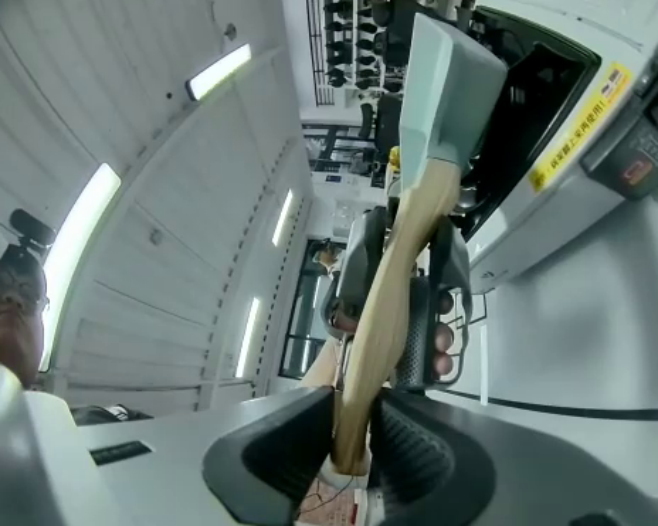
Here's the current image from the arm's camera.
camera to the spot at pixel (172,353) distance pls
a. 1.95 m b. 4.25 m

a.

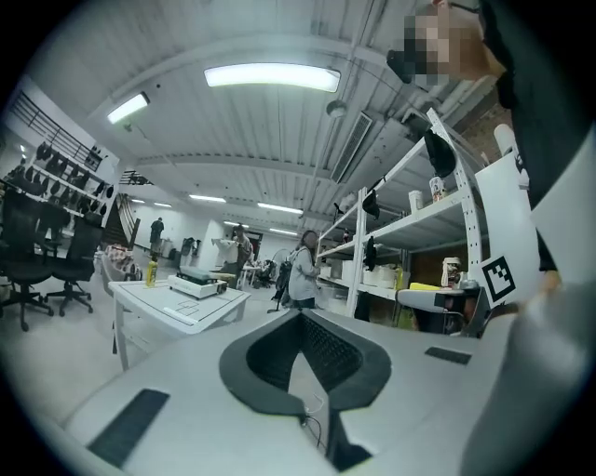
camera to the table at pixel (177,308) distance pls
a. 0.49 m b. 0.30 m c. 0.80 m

a.

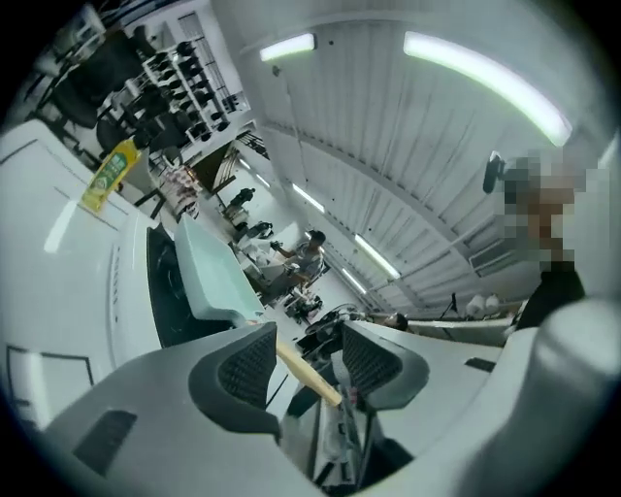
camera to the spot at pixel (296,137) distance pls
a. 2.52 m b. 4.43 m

a.

